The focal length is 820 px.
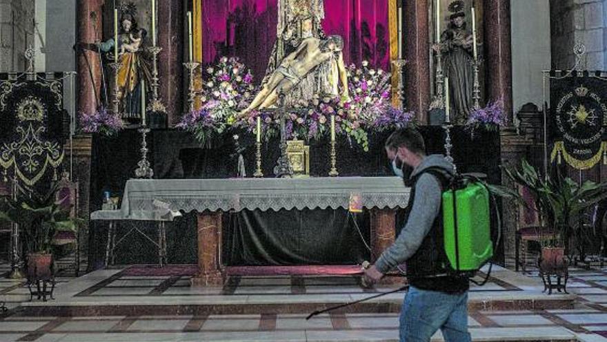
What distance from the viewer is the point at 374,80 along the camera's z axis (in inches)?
427

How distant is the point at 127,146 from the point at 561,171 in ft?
19.9

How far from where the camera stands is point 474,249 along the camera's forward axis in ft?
12.0

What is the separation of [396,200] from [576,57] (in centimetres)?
571

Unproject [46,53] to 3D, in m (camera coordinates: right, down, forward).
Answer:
(-3.79, -1.73, 12.07)

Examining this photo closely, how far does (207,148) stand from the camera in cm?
1041

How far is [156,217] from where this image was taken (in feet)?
26.3

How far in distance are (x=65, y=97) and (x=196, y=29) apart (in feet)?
7.31

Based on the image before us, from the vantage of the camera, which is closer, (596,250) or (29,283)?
(29,283)

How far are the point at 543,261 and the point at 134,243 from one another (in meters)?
5.10

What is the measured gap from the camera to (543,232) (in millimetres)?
8578

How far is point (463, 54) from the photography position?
11477 mm

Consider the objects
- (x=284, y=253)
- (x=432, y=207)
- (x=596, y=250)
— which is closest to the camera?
(x=432, y=207)

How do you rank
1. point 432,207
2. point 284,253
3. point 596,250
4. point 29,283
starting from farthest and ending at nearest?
point 596,250
point 284,253
point 29,283
point 432,207

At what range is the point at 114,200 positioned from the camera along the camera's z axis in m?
9.72

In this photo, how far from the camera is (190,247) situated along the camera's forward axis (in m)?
10.2

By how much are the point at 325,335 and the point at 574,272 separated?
4.84 meters

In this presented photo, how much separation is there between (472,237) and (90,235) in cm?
719

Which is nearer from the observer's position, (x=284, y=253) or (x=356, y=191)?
(x=356, y=191)

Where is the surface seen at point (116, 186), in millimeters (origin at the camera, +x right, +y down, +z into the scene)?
(-2346, 199, 10289)

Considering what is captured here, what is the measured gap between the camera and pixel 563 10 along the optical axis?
12.9 m

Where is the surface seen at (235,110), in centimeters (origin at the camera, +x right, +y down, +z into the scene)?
(-86, -76, 1034)

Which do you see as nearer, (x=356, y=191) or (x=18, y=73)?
(x=356, y=191)
